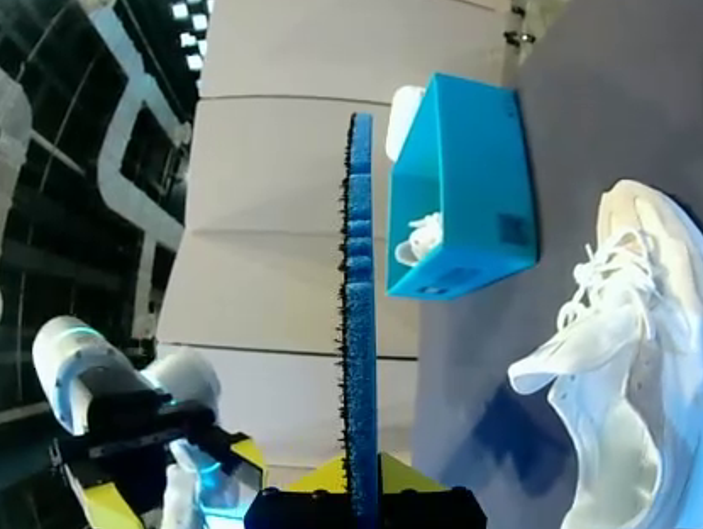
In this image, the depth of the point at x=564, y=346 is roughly 16.0cm.
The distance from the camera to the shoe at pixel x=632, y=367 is 14.4cm.
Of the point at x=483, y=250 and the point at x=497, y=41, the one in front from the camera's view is the point at x=483, y=250.
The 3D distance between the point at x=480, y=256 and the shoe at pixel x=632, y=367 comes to 30.5cm.
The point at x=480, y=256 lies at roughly 44.3cm from the camera.
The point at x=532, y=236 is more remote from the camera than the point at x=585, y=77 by 11.4cm.
